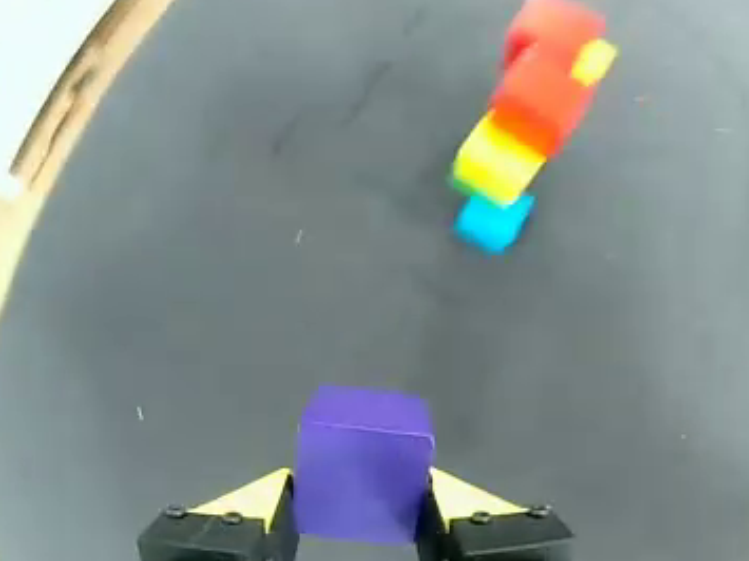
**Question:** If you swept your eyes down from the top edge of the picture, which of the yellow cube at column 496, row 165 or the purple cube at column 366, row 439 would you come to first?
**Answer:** the yellow cube

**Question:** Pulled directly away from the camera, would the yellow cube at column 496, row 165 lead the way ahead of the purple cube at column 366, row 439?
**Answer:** yes

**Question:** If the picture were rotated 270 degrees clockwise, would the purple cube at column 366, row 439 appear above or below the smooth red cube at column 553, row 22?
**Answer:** below

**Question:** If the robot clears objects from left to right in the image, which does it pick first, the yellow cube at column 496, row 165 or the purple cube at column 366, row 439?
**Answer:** the purple cube

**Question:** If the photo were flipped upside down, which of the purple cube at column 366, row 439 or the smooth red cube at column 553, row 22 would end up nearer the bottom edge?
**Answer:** the smooth red cube

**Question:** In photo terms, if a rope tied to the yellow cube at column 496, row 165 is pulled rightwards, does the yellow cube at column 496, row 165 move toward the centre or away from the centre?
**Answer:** away from the centre

